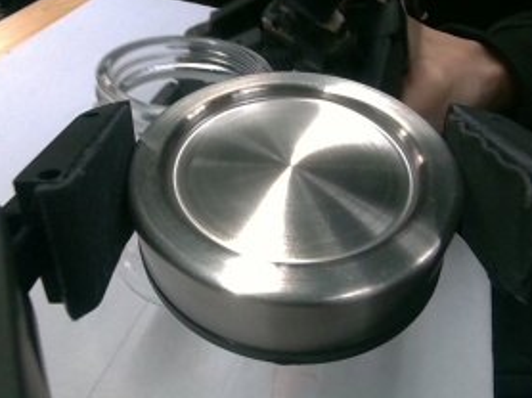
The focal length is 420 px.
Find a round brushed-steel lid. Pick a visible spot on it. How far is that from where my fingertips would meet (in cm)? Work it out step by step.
Where the fingertips would meet: pixel (280, 150), depth ≈ 10.8 cm
Round brushed-steel lid: pixel (293, 176), depth ≈ 9.6 cm
Forward = object depth - fingertip depth = 9.6 - 10.8 = -1.2 cm
Right of the fingertips ≈ 0.3 cm
Down from the fingertips ≈ 0.7 cm
Straight-line distance = √(forward² + right² + down²) = √((-1.2)² + 0.3² + 0.7²) = 1.4 cm
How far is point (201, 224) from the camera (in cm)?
8.7
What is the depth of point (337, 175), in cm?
9.6
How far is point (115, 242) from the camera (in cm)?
9.2
